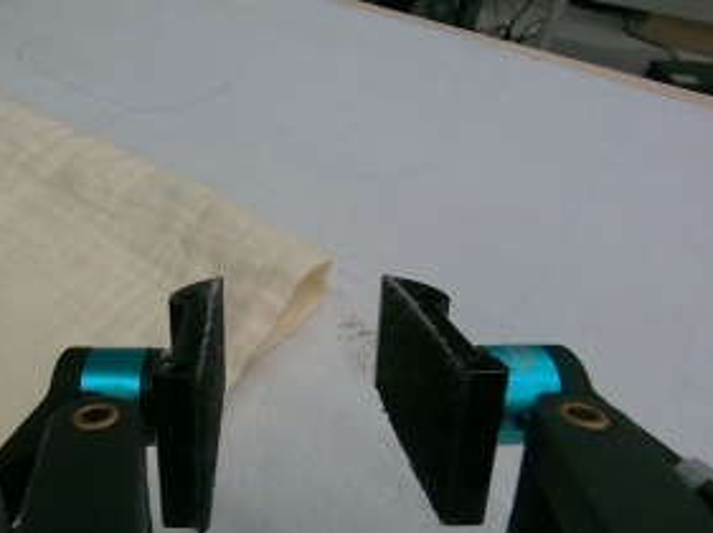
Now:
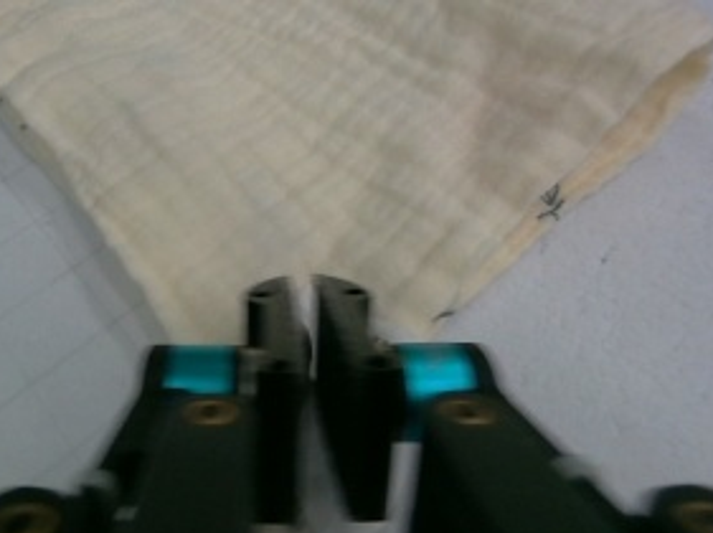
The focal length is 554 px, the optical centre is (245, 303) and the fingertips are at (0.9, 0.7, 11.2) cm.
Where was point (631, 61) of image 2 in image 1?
[285, 272]
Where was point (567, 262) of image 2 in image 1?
[237, 408]
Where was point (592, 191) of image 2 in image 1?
[260, 355]
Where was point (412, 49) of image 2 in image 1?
[166, 269]
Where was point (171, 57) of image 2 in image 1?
out of view
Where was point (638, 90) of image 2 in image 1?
[290, 288]
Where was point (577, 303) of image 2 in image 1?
[241, 436]
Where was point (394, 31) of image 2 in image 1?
[154, 258]
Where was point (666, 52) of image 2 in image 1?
[301, 266]
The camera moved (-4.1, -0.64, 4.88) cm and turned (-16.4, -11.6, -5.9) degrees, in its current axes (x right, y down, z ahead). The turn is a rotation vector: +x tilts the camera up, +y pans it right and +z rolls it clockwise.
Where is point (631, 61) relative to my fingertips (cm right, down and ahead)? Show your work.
Match in image 1: (285, 272)
Lens distortion: small
With the camera's turn undone = (285, 272) rotated by (16.4, 11.6, 5.9) degrees = (420, 112)
Parallax in x = 420 − 631 = -211 px
Pixels from centre = 420 − 245 = 175 px
Depth = (focal length × move right − pixels from centre × move ahead) / parallax = (554 × (-4.1) − 175 × 4.88) / (-211) = (-2271.4 − 854) / (-211) = -3125.4 / (-211) = 14.8 cm
Right of the camera ≈ 10.5 cm
Down from the camera ≈ -6.5 cm
Offset = (right, down, depth) − fingertips = (10.5, -6.5, 14.8) − (0.9, 0.7, 11.2) = (9.6, -7.2, 3.6) cm
Between the fingers? no
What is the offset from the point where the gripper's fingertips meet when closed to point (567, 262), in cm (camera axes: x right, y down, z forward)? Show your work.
Match in image 1: (237, 408)
Lens distortion: small
With the camera's turn undone = (237, 408) rotated by (16.4, 11.6, 5.9) degrees = (348, 253)
Parallax in x = 348 − 567 = -219 px
Pixels from centre = 348 − 245 = 103 px
Depth = (focal length × move right − pixels from centre × move ahead) / parallax = (554 × (-4.1) − 103 × 4.88) / (-219) = (-2271.4 − 502.64) / (-219) = -2774.04 / (-219) = 12.7 cm
Right of the camera = (x − centre x) × depth / focal length = (567 − 245) × 12.7 / 554 = 7.4 cm
Down from the camera = (y − centre y) × depth / focal length = (262 − 303) × 12.7 / 554 = -0.9 cm
Offset = (right, down, depth) − fingertips = (7.4, -0.9, 12.7) − (0.9, 0.7, 11.2) = (6.5, -1.6, 1.5) cm
Between the fingers? no
